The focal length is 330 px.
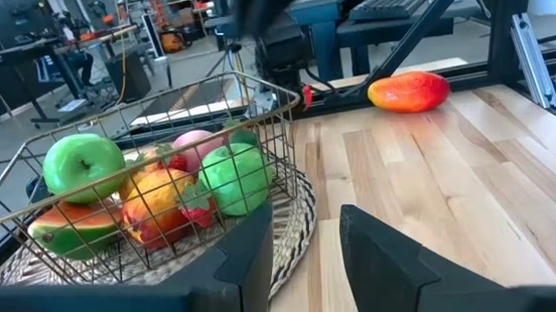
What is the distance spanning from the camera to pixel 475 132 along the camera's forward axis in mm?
435

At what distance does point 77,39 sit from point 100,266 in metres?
4.472

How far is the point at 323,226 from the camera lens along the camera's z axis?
1.136 feet

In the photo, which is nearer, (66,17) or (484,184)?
(484,184)

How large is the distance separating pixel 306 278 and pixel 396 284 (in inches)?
9.62

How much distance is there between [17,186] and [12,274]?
2.986 meters

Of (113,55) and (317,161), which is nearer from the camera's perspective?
(317,161)

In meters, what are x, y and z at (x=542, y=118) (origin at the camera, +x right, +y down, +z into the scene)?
(0.349, -0.050, 0.427)

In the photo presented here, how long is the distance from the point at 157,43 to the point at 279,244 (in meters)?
4.873

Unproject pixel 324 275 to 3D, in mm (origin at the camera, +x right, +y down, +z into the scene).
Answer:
(42, 108, 292)

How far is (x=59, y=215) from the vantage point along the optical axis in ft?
1.018

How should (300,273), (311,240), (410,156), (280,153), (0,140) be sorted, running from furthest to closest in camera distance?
(0,140)
(280,153)
(410,156)
(311,240)
(300,273)

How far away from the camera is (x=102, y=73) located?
14.192ft

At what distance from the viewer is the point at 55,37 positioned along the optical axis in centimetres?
388.9

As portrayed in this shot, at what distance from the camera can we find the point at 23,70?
3.938m

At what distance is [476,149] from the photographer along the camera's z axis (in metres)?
0.402

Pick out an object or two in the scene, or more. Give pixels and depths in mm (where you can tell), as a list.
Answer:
- basket [154,118]
- red-and-yellow fruit [411,91]: 496 mm

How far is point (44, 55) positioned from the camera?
3.852m
